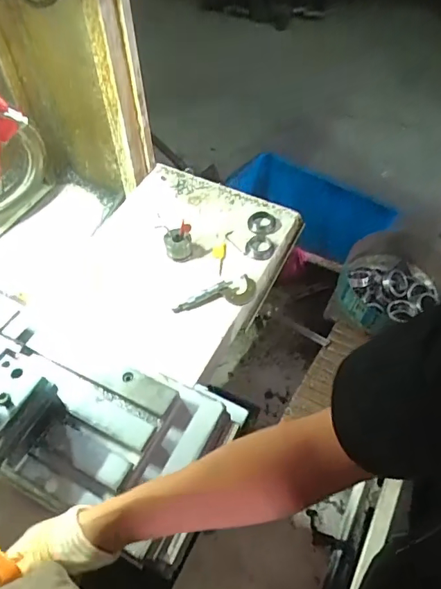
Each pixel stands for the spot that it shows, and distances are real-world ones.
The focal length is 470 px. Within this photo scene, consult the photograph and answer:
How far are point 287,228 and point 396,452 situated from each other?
1.953 feet

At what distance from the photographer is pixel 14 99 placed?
108.4 centimetres

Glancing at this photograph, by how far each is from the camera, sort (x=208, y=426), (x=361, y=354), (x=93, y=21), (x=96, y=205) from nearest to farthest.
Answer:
(x=361, y=354) → (x=208, y=426) → (x=93, y=21) → (x=96, y=205)

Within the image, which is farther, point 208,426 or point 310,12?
point 310,12

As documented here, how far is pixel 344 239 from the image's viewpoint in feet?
5.954

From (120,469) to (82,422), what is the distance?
0.264 ft

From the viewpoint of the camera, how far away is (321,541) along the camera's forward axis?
2.456 feet

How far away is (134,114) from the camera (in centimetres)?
98.0

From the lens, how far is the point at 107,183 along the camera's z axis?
123.8 centimetres

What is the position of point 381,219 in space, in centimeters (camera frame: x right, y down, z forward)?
(61.7, -28.9, 180.2)

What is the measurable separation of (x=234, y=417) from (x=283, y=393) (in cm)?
30.0

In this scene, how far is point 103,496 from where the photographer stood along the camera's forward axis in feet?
1.779

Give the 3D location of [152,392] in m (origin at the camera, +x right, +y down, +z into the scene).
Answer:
(-0.089, 0.128, 0.616)

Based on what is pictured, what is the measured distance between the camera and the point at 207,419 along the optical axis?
0.609 m

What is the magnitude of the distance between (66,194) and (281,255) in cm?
65.2

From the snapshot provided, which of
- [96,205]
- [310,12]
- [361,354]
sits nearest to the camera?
[361,354]

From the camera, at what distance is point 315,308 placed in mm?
1037

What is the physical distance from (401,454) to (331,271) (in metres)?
0.727

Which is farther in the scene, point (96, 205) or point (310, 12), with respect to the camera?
point (310, 12)

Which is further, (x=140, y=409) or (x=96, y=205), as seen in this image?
(x=96, y=205)

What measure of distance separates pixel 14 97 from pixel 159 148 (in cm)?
104.9

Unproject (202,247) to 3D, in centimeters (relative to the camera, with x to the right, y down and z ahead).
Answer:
(-3.3, -8.7, 87.4)

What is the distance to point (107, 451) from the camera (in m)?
0.570
